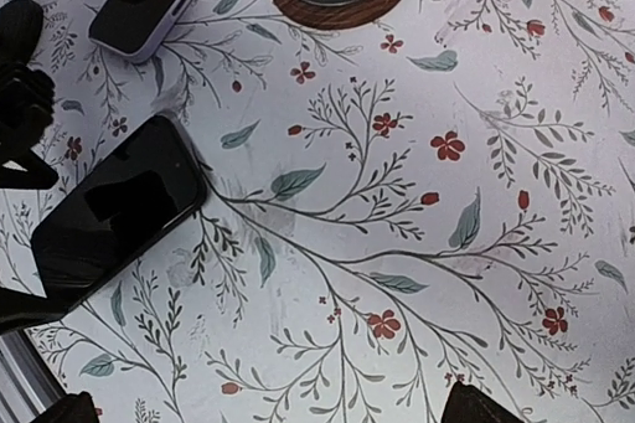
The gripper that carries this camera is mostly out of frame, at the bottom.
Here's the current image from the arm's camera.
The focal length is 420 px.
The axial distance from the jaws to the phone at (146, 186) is 17.2 cm.
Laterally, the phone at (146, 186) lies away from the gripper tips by 7.2 cm to the left.
